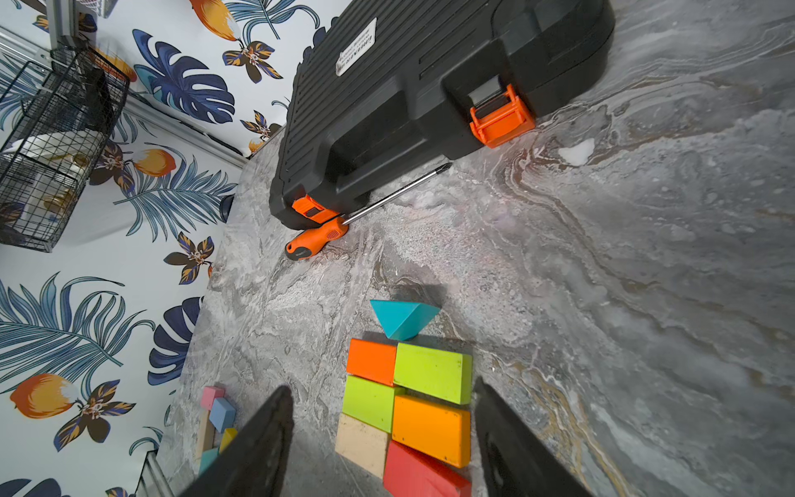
The wood block at (x=429, y=427) is positioned to the gripper's right.
Measured at the fingertips, my distance to the lime green rectangular block at (x=432, y=371) is 12.2 cm.
The lateral shift required before the jaws line up with the teal triangle is 1.3 cm right.
The teal triangle has a depth from the camera of 21.9 cm.
